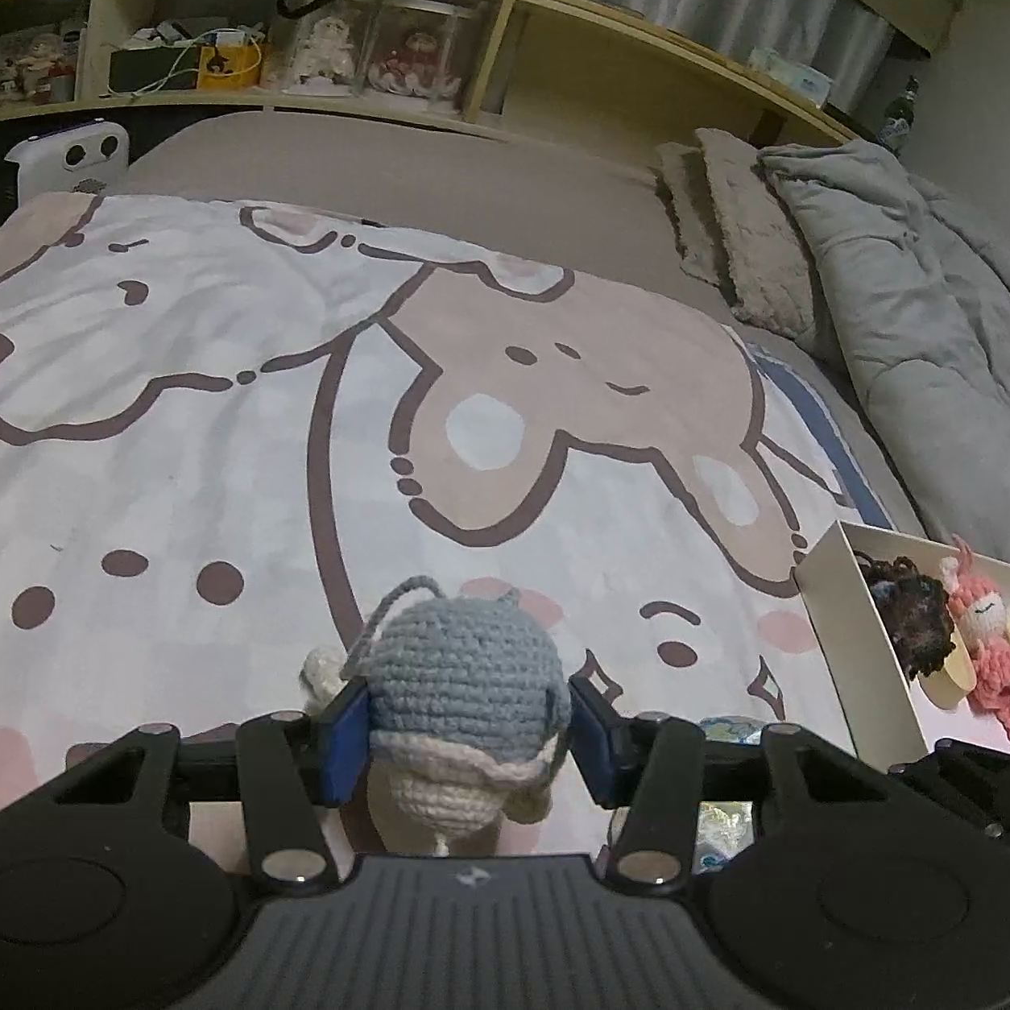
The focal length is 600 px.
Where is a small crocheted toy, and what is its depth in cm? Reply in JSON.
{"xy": [470, 702], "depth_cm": 12.8}
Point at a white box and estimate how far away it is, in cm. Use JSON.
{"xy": [896, 724], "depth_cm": 23.9}
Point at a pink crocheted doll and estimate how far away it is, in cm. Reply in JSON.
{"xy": [985, 611], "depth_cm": 31.3}
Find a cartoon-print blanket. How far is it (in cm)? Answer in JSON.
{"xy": [161, 444], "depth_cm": 26.6}
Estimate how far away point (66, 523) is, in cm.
22.1
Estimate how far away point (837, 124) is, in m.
0.76
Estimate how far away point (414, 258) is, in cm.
45.8
